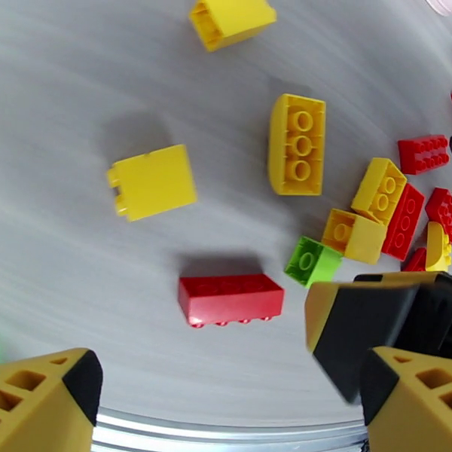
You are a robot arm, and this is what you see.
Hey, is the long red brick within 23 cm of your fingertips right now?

yes

